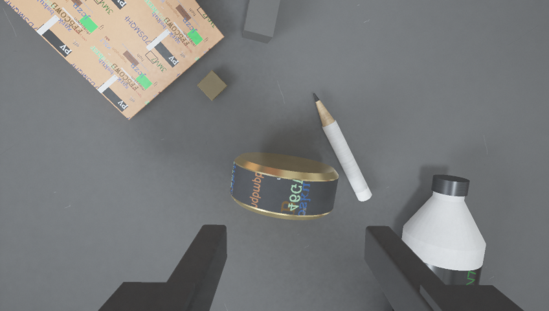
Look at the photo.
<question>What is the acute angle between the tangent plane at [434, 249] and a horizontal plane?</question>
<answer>44 deg.</answer>
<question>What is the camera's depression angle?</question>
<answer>77 deg.</answer>
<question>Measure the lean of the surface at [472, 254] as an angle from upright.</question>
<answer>83 deg.</answer>
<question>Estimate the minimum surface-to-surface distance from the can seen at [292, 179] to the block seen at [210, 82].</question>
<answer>2.1 inches.</answer>
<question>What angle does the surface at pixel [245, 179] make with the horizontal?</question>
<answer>53 deg.</answer>
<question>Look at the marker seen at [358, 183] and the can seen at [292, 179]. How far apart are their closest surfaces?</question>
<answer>0.9 inches.</answer>
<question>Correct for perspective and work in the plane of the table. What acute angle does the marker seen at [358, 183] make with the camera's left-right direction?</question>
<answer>62 deg.</answer>
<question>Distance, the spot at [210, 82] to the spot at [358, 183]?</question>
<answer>6.5 inches.</answer>
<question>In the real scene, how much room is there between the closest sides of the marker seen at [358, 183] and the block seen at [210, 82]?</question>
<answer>3.0 inches.</answer>
